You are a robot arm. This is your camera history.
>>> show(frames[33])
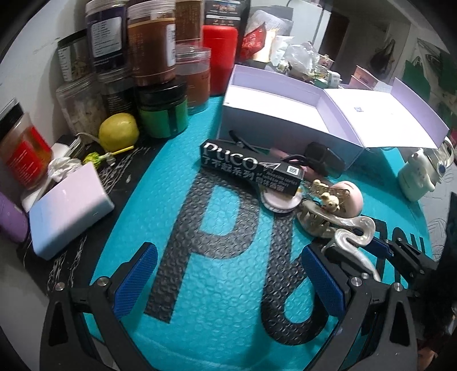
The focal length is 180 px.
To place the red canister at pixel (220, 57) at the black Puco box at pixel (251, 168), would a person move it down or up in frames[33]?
Down.

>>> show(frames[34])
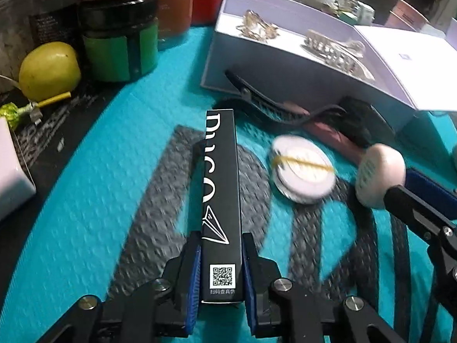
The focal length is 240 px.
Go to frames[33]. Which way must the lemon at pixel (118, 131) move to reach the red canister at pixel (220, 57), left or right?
Right.

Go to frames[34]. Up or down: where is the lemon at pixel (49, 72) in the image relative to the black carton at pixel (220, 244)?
Up.

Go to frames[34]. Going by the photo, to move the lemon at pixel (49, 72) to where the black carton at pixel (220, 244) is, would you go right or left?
Right.

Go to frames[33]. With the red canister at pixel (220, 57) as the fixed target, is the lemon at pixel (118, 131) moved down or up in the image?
Up.

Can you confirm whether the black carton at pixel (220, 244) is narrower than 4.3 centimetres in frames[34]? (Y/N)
Y.

